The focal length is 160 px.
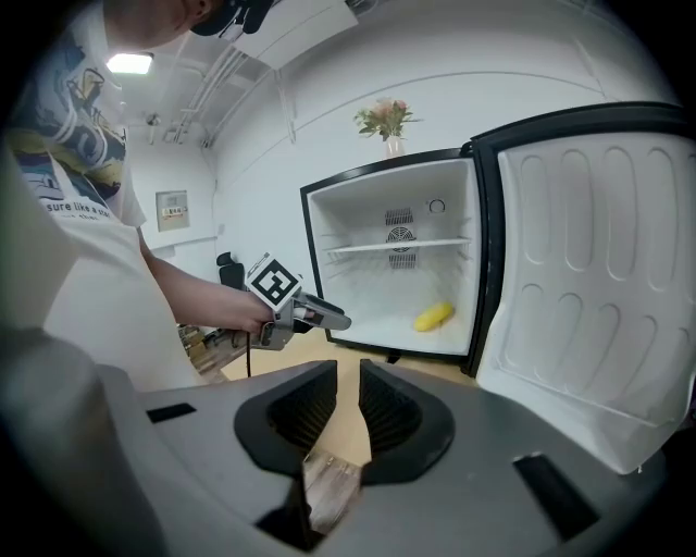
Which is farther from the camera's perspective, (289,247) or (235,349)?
(235,349)

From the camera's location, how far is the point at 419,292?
533 mm

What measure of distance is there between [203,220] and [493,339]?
9.982 ft

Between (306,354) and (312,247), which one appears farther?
(306,354)

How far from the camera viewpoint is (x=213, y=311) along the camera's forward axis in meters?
0.22

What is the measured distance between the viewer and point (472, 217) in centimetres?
25.8

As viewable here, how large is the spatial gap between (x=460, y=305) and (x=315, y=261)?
411 millimetres

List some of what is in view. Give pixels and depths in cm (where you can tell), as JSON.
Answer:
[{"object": "flower vase", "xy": [387, 119]}, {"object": "corn", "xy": [432, 316], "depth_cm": 42.9}]

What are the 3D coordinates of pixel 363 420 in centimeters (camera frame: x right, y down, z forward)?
(3.0, 28.3, 26.8)

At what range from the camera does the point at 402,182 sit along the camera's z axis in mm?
335

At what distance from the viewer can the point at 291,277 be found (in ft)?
0.79

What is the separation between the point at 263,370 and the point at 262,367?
0.060 feet

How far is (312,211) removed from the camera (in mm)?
401

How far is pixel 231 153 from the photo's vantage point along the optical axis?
1613 mm

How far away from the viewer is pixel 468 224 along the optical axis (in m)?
0.29

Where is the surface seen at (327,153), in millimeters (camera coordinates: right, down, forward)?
(-159, -946, 1066)

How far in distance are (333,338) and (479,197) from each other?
503 millimetres

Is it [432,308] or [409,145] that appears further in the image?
[409,145]
